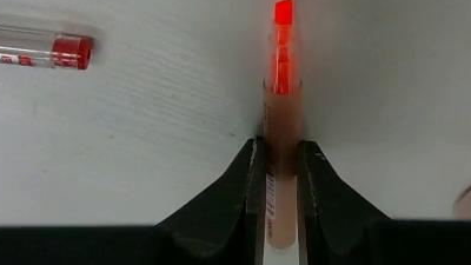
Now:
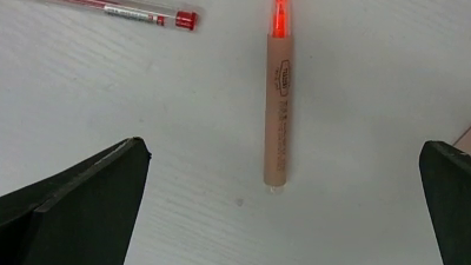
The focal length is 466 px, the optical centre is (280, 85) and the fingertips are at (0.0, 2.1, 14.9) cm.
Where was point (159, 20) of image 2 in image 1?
[23, 61]
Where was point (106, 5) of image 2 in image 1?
out of view
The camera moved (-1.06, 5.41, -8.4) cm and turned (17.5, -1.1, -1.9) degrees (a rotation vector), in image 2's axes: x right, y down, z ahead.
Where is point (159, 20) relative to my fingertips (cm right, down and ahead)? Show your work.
Same point in image 1: (23, 61)
Lens distortion: small
With the camera's turn undone = (23, 61) rotated by (-17.5, 1.1, 1.9) degrees = (26, 197)
Shift in y = 197 - 20 = 177 px
Pixels from centre = 197 - 85 = 112 px
Depth = (focal length * move down - pixels from centre * move ahead) / shift = (466 * 5.41 - 112 * (-8.4)) / 177 = (2521.06 - (-940.8)) / 177 = 3461.86 / 177 = 19.6 cm
Right of the camera = (x - centre x) * depth / focal length = (159 - 280) * 19.6 / 466 = -5.1 cm
Down from the camera = (y - centre y) * depth / focal length = (20 - 85) * 19.6 / 466 = -2.7 cm
Offset = (right, down, depth) - fingertips = (-5.1, -2.7, 19.6) - (0.0, 2.1, 14.9) = (-5.1, -4.8, 4.7) cm
Would the fingertips close on that exact spot? no
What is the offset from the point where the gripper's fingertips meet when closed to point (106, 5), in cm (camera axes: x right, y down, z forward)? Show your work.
Same point in image 1: out of view, so can't triangulate
Depth by eye: about 19.5 cm
Right of the camera = (x - centre x) * depth / focal length = (106 - 280) * 19.5 / 466 = -7.3 cm
Down from the camera = (y - centre y) * depth / focal length = (5 - 85) * 19.5 / 466 = -3.3 cm
Offset = (right, down, depth) - fingertips = (-7.3, -3.3, 19.5) - (0.0, 2.1, 14.9) = (-7.3, -5.4, 4.6) cm
Would the fingertips close on that exact spot? no
